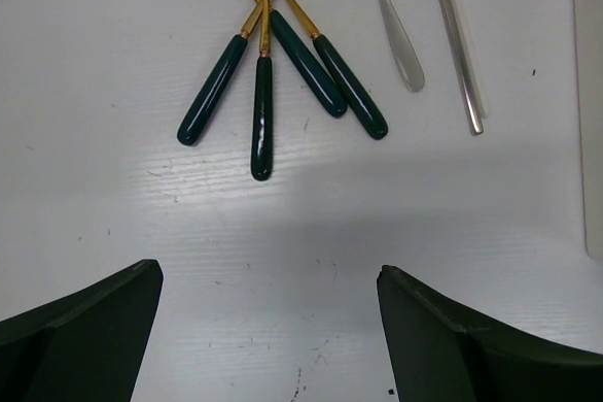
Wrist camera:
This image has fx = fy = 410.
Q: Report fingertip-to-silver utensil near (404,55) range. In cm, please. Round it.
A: 21 cm
